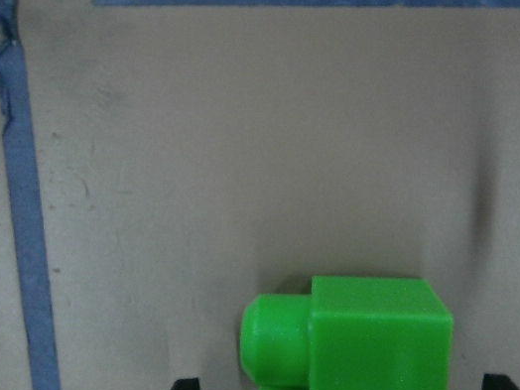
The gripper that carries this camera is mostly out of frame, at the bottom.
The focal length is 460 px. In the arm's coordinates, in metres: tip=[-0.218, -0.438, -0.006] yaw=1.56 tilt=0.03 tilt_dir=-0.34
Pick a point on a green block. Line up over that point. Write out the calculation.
Green block: pixel (347, 359)
Where the gripper would land: (338, 387)
Gap right in the image ≈ 0.001 m
Gap up in the image ≈ 0.026 m
Image right, in the arm's axes = (cos(yaw), sin(yaw)) = (cos(1.56), sin(1.56)) = (0.011, 1.000)
Image up, in the arm's axes = (-sin(yaw), cos(yaw)) = (-1.000, 0.011)
Move = gap right × image right + gap up × image up = 0.001 × (0.011, 1.000) + 0.026 × (-1.000, 0.011) = (-0.026, 0.001) m
New position = tip + move = (-0.218, -0.438) + (-0.026, 0.001) = (-0.244, -0.437) m
Length of the move = √((-0.026)² + 0.001²) = 0.026 m
Lined up to begin with (within 0.02 m)? 0.026 ≥ 0.02, so no
